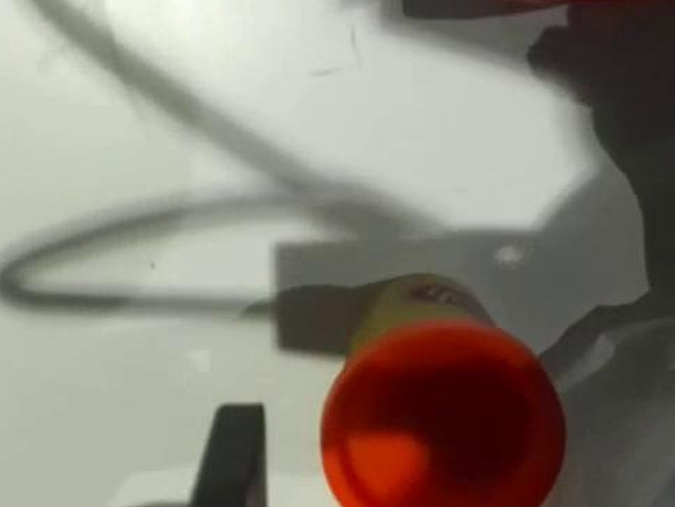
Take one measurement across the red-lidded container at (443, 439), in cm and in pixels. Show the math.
True size ≈ 5.0 cm
Opposite edges: (329, 390), (564, 445)
Apparent size = √((564 - 329)² + (445 - 390)²) = 241 px
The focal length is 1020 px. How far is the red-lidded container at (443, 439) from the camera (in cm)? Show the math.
Depth = focal length · true size / apparent size = 1020 · 5.0 / 241 = 21.2 cm
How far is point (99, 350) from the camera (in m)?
0.262
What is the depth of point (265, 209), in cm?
25.0
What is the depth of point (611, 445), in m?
0.243
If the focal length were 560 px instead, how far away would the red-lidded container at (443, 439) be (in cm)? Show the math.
Depth = focal length · true size / apparent size = 560 · 5.0 / 241 = 11.6 cm
